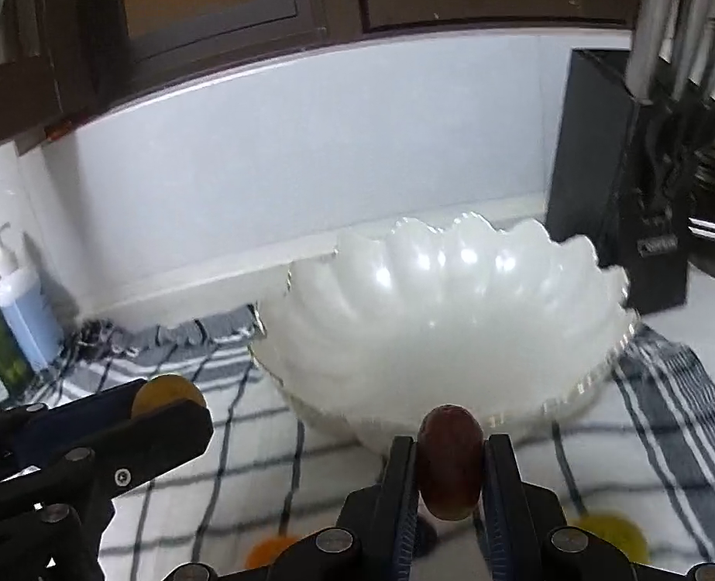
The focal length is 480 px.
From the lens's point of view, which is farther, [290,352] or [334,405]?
[290,352]

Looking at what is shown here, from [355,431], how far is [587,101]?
0.308 metres

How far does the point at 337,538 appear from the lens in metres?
0.078

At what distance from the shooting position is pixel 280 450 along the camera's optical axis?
330 mm

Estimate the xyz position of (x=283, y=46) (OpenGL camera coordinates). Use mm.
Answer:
(-100, 291, -520)

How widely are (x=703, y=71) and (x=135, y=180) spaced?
20.93 inches

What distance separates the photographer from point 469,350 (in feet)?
1.238

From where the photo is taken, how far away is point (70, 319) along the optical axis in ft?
1.698

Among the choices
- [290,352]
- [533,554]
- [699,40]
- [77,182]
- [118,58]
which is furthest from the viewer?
[118,58]

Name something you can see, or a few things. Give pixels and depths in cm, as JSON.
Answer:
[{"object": "dark red date", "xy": [450, 469], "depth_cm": 11.2}]

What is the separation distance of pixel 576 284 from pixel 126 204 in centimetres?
45.8

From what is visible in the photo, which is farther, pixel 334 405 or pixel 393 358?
pixel 393 358

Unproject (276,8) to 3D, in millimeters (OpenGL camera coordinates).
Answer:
(-117, 352, -524)

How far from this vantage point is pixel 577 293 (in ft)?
1.178

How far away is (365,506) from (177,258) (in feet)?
1.559

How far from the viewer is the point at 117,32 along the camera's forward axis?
1.678 feet

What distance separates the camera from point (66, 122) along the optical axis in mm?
440

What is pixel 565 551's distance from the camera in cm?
6.8
